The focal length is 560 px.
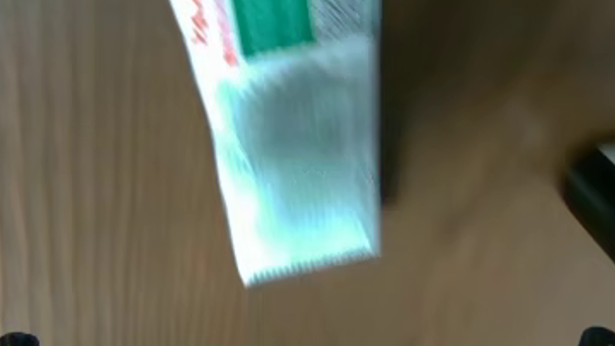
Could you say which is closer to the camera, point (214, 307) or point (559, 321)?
point (214, 307)

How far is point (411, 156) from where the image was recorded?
208 millimetres

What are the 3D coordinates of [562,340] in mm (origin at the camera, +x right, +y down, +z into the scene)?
(139, 91, 307)

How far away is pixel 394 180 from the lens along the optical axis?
21.4 cm

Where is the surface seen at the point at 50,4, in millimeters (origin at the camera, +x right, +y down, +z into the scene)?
(-70, -46, 149)

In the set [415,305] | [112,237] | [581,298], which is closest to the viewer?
[112,237]

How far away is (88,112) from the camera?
0.17m

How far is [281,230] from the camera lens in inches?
6.96

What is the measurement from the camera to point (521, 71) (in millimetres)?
195

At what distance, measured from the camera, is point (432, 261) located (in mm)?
246

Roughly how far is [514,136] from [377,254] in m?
0.07

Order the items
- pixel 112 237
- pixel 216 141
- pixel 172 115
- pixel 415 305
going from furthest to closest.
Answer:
pixel 415 305, pixel 112 237, pixel 172 115, pixel 216 141

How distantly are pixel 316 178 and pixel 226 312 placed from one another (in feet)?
0.33

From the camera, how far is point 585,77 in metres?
0.20

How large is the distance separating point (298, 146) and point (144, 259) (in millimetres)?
90

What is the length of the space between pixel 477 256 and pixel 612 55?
10.0cm

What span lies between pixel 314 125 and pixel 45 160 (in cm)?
9.0

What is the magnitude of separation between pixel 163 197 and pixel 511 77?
129mm

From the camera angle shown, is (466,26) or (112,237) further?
(112,237)

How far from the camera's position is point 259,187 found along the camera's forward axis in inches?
6.45

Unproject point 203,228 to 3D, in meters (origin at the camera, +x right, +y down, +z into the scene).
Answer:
(-0.039, 0.021, 0.209)

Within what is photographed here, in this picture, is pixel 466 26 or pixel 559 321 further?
pixel 559 321

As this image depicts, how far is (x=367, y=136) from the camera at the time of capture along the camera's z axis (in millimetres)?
163
